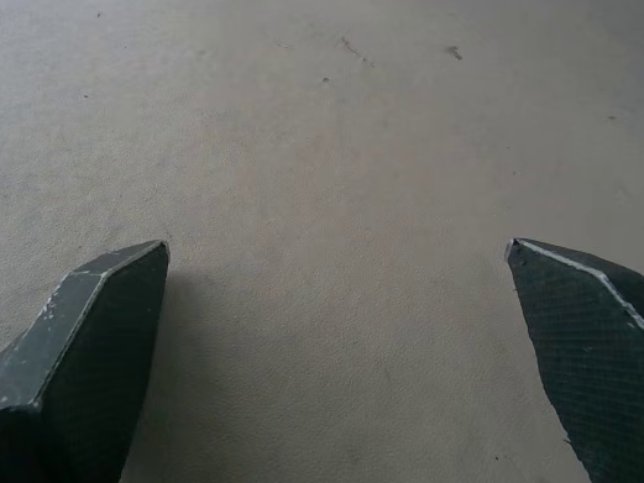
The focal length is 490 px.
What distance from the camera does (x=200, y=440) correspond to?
8.4cm

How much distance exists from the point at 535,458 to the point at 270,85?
118 mm

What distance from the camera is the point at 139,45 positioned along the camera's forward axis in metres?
0.151

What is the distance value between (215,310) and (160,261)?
18 mm

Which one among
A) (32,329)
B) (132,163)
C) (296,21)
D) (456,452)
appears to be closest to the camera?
(32,329)

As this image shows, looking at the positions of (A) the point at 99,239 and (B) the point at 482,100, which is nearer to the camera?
(A) the point at 99,239

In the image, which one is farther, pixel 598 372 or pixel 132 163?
pixel 132 163

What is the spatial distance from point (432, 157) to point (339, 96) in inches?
1.37

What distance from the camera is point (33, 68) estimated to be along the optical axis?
13.7cm

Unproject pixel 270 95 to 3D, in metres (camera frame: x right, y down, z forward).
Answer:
(-0.016, -0.044, 0.145)

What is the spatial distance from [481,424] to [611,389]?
2.7 cm

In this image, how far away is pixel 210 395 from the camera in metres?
0.089

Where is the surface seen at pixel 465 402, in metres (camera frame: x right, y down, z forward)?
(0.027, 0.031, 0.095)

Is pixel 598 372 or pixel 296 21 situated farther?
pixel 296 21

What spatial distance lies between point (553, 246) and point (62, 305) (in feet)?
0.282

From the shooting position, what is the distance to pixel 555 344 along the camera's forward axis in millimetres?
87

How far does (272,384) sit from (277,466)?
0.047ft

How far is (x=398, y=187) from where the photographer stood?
0.129 meters

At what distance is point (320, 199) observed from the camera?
0.400 ft

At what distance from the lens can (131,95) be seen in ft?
0.446

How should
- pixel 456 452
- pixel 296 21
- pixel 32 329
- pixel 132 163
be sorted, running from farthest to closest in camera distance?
pixel 296 21
pixel 132 163
pixel 456 452
pixel 32 329

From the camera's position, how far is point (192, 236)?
110 mm

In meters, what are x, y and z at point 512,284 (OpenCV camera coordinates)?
(0.043, 0.010, 0.113)
